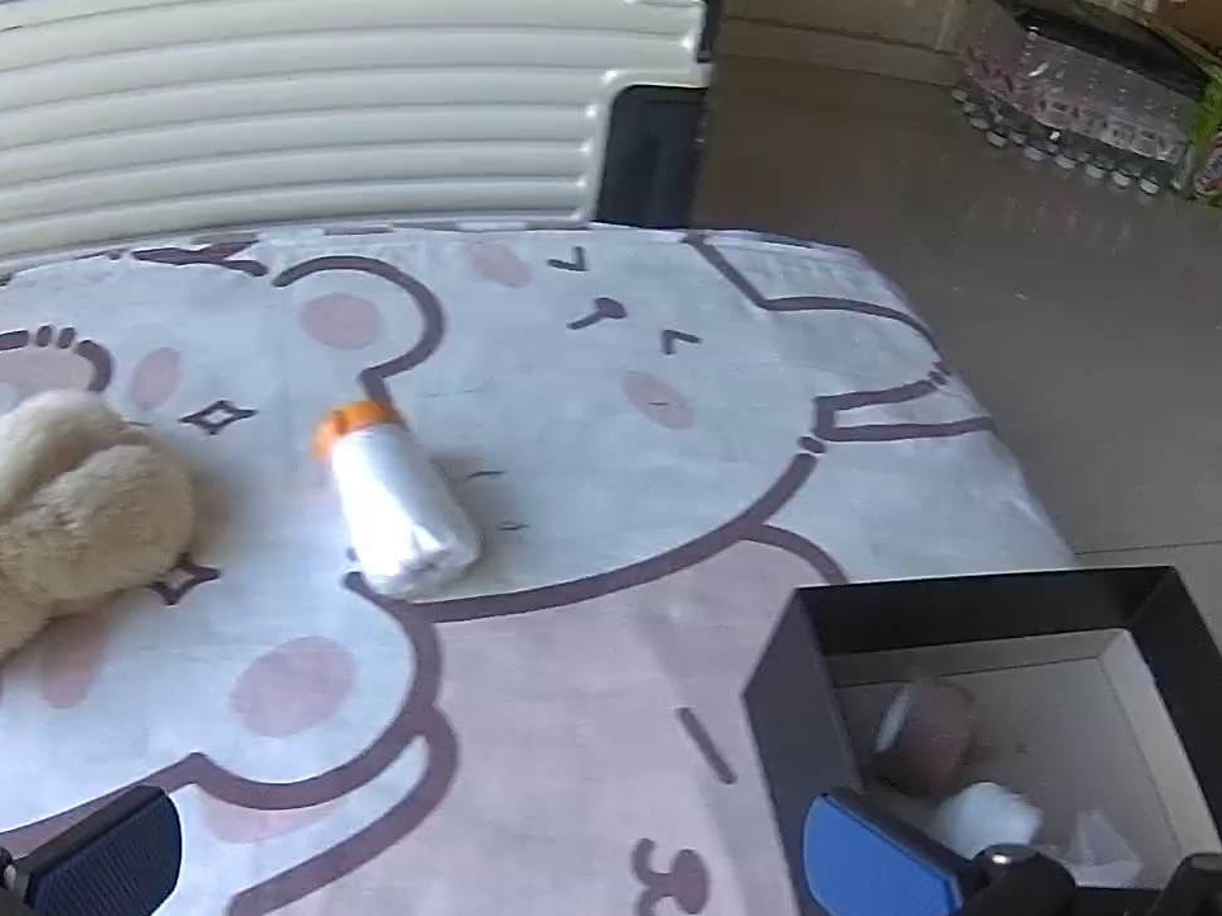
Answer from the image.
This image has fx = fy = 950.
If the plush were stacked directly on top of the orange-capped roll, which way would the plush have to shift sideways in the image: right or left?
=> right
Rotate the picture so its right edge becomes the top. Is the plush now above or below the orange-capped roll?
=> below
